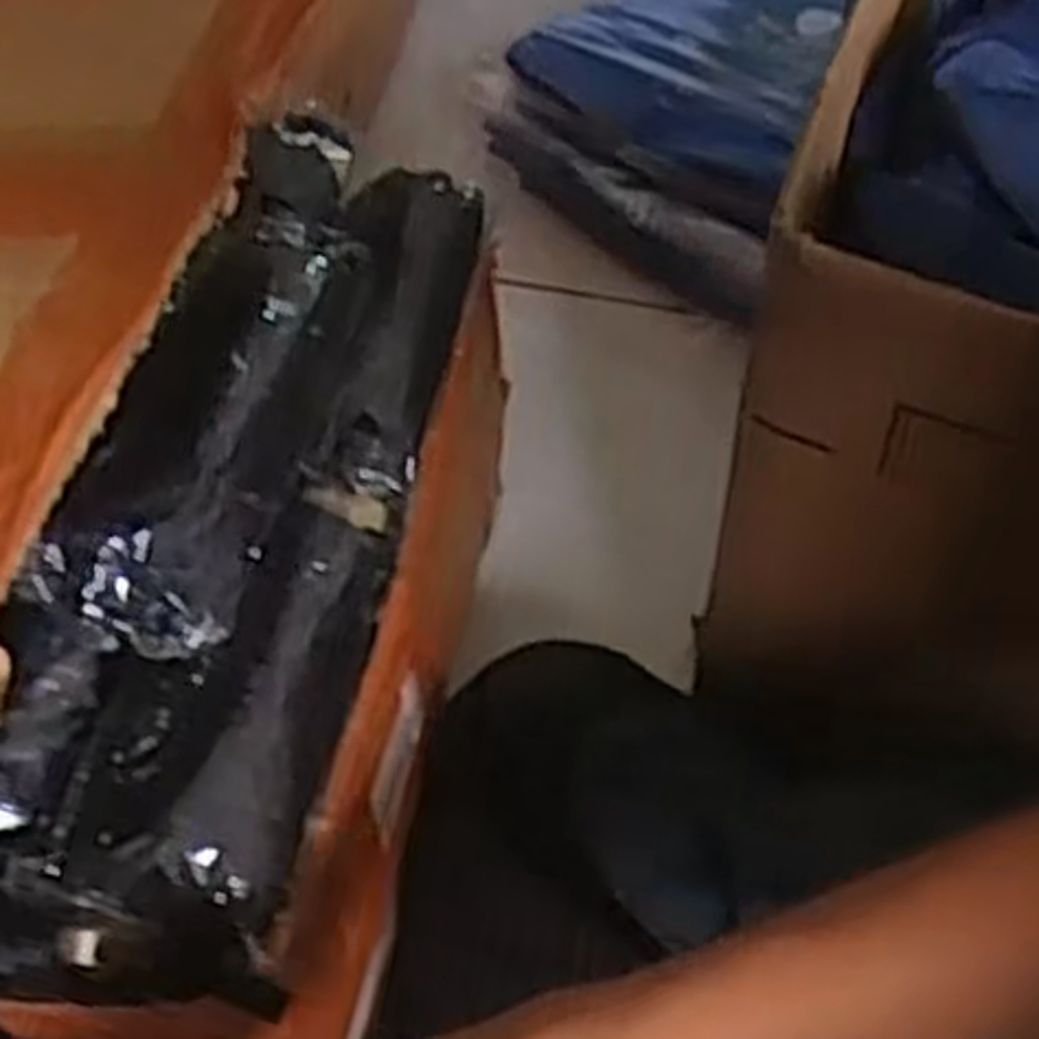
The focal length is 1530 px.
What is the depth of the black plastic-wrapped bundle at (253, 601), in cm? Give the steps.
Endpoints: (311, 197), (229, 929)
Real size ≈ 27.0 cm
Apparent size = √((311 - 229)² + (929 - 197)²) = 737 px
Depth = focal length × real size / apparent size = 1530 × 27.0 / 737 = 56.1 cm
